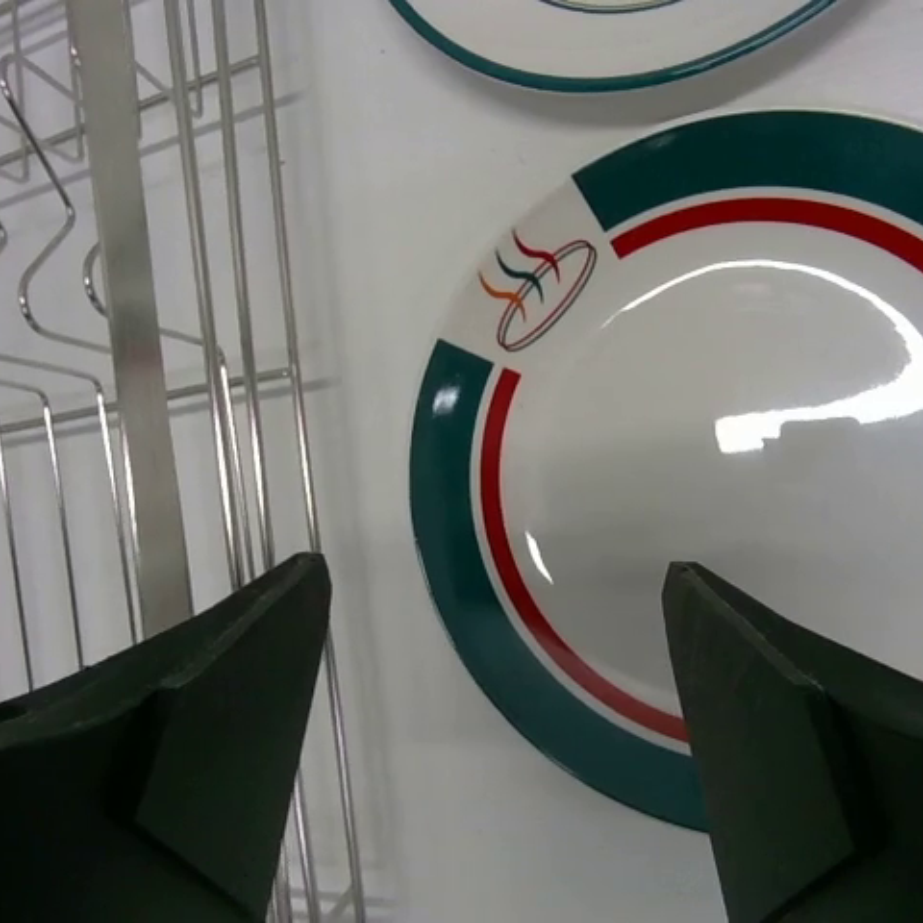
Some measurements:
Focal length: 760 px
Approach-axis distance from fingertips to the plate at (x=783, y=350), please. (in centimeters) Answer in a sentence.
Along where the gripper points, the separation between its tips and the plate at (x=783, y=350) is 8.6 cm.
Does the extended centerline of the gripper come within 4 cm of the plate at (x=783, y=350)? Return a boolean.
false
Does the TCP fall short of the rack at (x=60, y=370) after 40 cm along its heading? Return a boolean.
false
